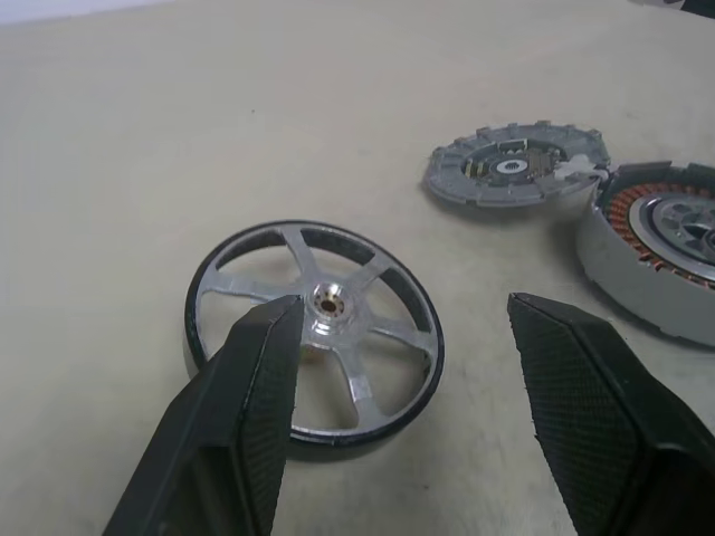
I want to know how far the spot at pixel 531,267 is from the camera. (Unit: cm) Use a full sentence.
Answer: In this image, the depth of the spot at pixel 531,267 is roughly 16.5 centimeters.
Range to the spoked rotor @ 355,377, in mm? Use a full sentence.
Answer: The camera sees the spoked rotor @ 355,377 at a depth of 103 millimeters.
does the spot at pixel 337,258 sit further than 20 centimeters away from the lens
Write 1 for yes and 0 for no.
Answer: 0
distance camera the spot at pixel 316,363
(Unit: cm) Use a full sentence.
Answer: The estimated depth of the spot at pixel 316,363 from the camera is 12.7 centimeters.
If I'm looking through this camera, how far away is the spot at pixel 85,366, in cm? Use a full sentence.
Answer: Measured from the camera, the spot at pixel 85,366 is 12.4 centimeters away.
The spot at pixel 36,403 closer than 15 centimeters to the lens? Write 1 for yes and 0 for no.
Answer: 1
